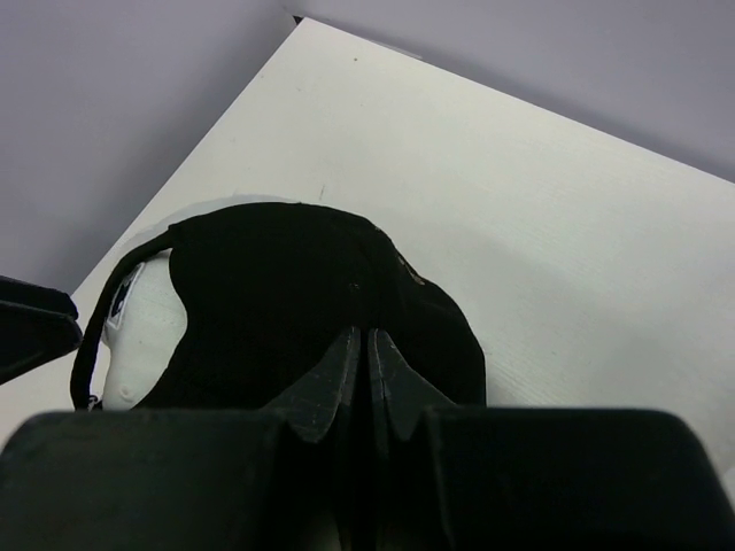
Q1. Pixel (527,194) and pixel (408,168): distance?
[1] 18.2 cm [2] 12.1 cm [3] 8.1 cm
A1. 2

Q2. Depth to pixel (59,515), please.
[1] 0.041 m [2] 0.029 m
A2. 2

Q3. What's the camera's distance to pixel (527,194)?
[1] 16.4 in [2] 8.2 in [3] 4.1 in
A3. 1

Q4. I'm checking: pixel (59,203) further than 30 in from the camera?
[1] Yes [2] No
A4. 2

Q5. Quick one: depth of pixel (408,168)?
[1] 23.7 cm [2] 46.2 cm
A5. 2

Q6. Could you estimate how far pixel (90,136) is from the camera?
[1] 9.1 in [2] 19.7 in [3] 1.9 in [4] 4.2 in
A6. 2

